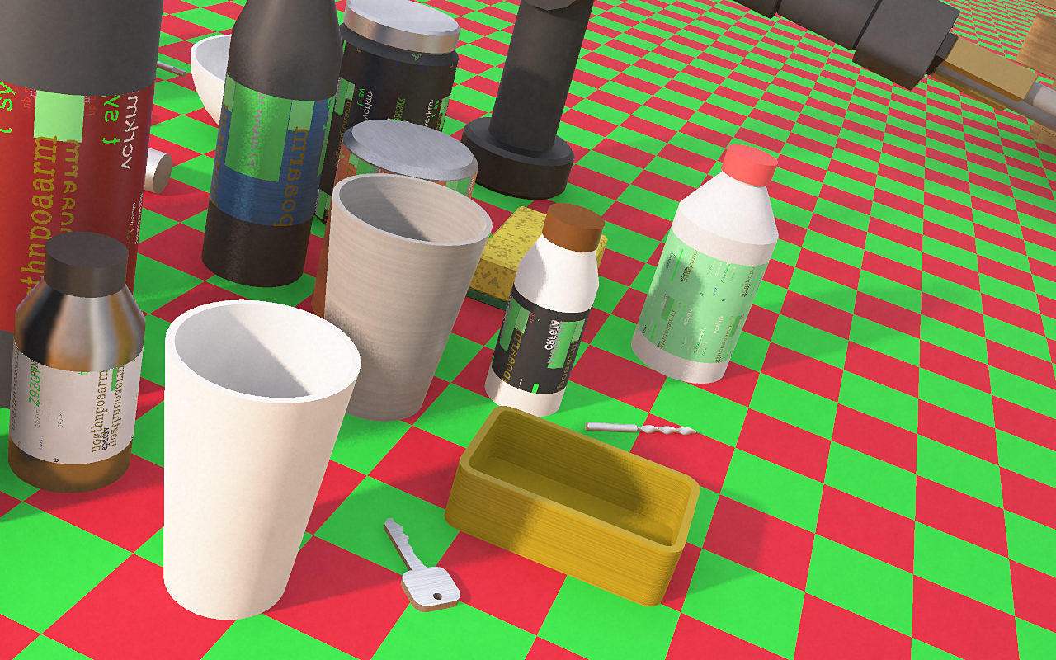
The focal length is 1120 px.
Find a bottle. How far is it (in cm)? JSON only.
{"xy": [709, 271], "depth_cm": 64.9}
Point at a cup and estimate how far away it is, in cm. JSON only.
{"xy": [399, 282], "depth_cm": 51.4}
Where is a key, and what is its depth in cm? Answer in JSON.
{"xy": [421, 578], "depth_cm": 46.5}
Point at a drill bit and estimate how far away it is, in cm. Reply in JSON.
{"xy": [635, 428], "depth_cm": 61.3}
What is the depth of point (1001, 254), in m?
1.075
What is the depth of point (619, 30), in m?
1.504
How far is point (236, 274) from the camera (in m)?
0.643
